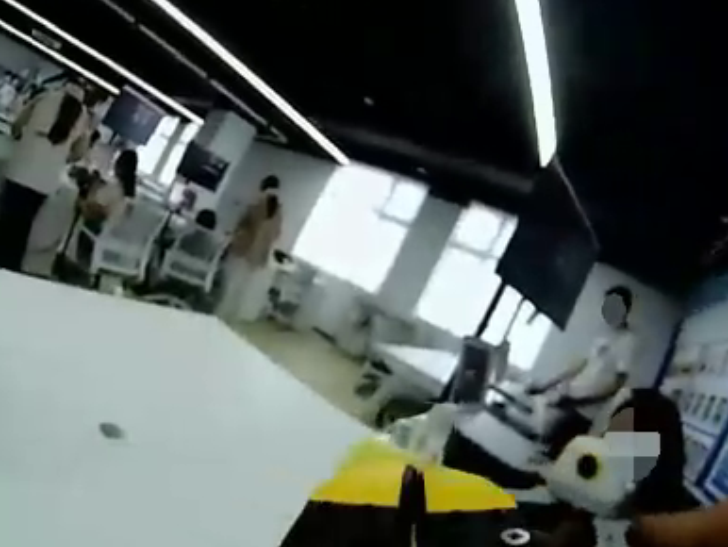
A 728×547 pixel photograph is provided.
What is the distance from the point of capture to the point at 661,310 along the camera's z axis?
3646 millimetres

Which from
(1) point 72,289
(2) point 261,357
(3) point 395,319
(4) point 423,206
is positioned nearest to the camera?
(1) point 72,289

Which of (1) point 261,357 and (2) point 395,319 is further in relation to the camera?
(2) point 395,319

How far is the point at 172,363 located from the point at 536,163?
4.011 m

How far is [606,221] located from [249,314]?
4.173 m

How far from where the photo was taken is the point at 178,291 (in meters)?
3.334

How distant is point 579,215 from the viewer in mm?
1111

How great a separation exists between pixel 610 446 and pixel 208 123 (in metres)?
6.917

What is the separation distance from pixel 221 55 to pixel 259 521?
4.253 meters

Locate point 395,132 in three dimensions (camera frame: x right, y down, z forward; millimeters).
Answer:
(355, -1737, 4737)

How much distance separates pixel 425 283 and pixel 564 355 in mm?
1973

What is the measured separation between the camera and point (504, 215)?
16.389ft

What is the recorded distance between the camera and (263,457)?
2.134ft

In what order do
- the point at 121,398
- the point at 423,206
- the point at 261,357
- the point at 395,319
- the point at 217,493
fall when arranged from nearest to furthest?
the point at 217,493 < the point at 121,398 < the point at 261,357 < the point at 395,319 < the point at 423,206

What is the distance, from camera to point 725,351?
6.758ft

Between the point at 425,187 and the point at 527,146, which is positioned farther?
the point at 425,187

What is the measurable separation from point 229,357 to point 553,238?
0.970m

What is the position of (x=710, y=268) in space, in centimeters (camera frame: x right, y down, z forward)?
(374.5, -6.7, 316.0)

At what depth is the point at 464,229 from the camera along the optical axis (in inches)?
202.05

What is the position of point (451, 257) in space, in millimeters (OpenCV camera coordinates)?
(1129, -206, 5085)

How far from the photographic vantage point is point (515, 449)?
100.4cm

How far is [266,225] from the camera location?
3792 mm

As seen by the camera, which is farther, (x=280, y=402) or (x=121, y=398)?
(x=280, y=402)
